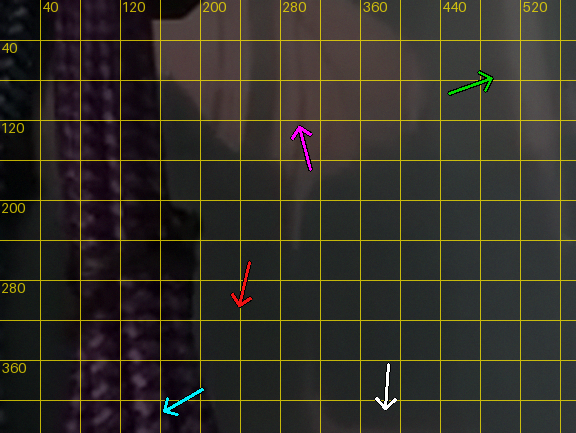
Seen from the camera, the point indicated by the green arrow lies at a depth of 13.3 centimeters.
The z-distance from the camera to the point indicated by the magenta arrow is 12.6 centimeters.
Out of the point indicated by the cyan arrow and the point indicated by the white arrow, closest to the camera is the point indicated by the cyan arrow.
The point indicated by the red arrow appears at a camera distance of 11.7 centimeters.
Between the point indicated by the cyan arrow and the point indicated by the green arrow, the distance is 7.1 centimeters.
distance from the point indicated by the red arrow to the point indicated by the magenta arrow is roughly 2.6 centimeters
